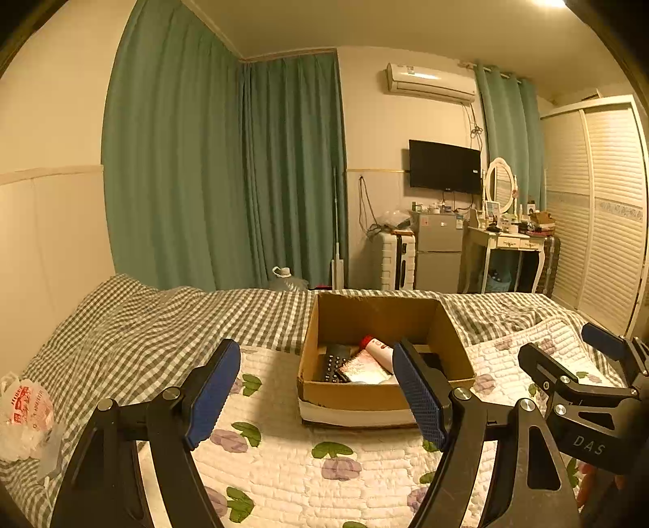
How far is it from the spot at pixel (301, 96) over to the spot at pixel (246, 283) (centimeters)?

roughly 185.2 cm

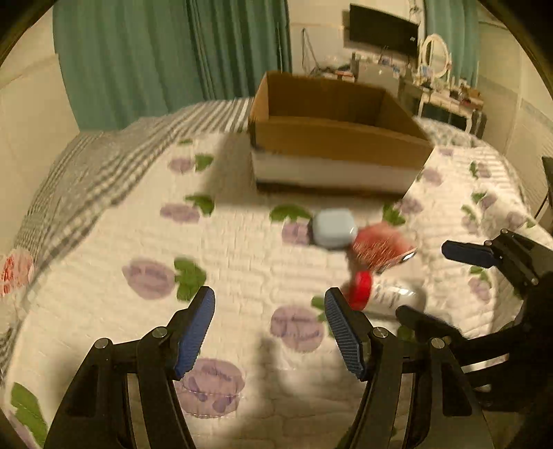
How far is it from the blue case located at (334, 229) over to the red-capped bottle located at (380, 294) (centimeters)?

roughly 8.5 cm

